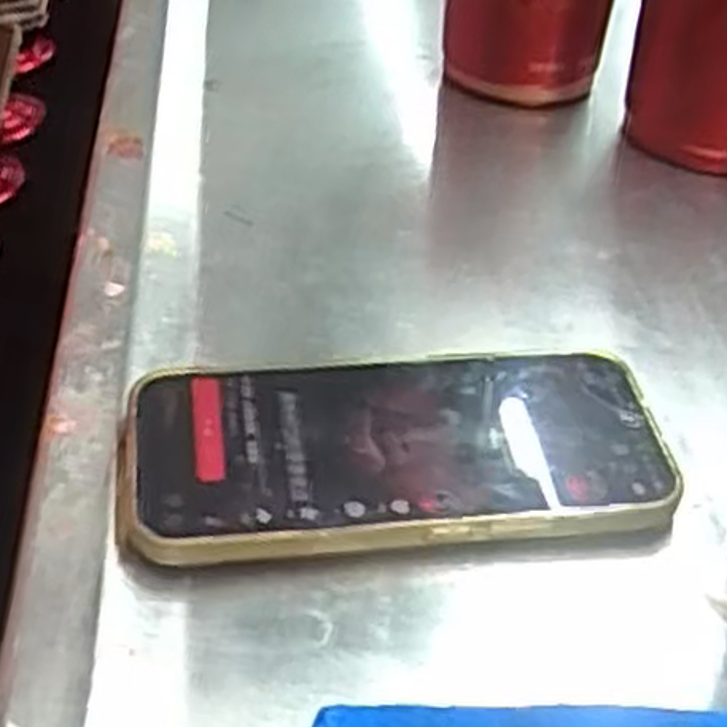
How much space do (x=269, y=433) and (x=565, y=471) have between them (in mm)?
88

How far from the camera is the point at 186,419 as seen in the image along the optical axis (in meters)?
0.356

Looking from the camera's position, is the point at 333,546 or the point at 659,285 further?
the point at 659,285

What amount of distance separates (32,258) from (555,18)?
46.6cm

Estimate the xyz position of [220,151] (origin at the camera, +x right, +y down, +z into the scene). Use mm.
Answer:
(-143, -211, 1205)

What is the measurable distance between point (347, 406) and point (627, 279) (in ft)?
0.458

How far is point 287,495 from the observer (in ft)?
1.080

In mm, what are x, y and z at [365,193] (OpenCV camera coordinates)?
(1, -69, 487)

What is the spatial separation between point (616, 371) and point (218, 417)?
128 mm

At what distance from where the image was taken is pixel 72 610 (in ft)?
0.985

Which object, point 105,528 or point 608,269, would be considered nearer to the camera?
point 105,528

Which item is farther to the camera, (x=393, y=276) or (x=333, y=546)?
(x=393, y=276)

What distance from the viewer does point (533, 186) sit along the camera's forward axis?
49.4 centimetres

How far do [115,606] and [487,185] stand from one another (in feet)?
0.860

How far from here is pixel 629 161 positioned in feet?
1.645

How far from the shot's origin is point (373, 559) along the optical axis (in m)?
0.322

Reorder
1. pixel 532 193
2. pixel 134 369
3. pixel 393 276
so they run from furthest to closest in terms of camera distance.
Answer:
1. pixel 532 193
2. pixel 393 276
3. pixel 134 369

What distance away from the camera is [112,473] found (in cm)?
34.1

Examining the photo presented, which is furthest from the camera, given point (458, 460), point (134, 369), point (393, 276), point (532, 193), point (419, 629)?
point (532, 193)

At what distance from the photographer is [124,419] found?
1.172 ft

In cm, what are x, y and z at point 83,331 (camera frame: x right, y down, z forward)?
(-9.3, -1.0, 39.5)

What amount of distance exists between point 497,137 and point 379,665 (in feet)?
0.974

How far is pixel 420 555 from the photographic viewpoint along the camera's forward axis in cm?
32.3
